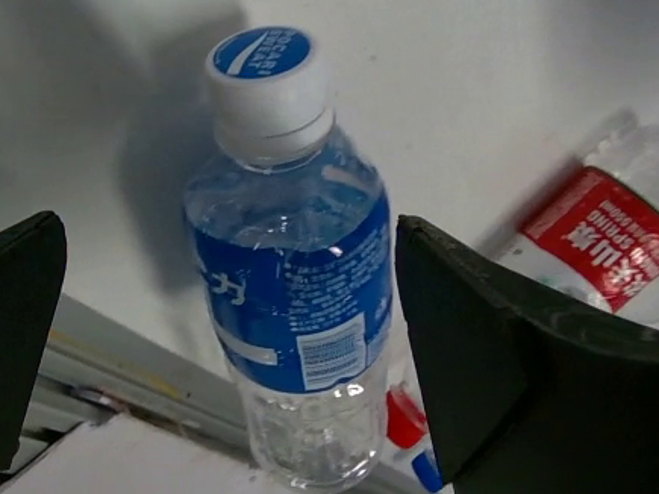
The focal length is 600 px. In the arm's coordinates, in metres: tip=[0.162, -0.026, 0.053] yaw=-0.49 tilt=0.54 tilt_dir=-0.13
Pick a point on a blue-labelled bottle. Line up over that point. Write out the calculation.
Blue-labelled bottle: pixel (285, 211)
Going straight down, the gripper lands at: (160, 132)
Error right in the image ≈ 0.018 m
Error up in the image ≈ -0.003 m
Image right, in the arm's axes = (cos(yaw), sin(yaw)) = (cos(-0.49), sin(-0.49)) = (0.882, -0.471)
Image up, in the arm's axes = (-sin(yaw), cos(yaw)) = (0.471, 0.882)
Move = error right * image right + error up * image up = 0.018 * (0.882, -0.471) + (-0.003) * (0.471, 0.882) = (0.014, -0.011) m
New position = tip + move = (0.162, -0.026) + (0.014, -0.011) = (0.176, -0.037) m
Distance to move = sqrt(0.014^2 + (-0.011)^2) = 0.018 m
Lined up before moving (within 0.02 m)? 0.018 < 0.02, so yes
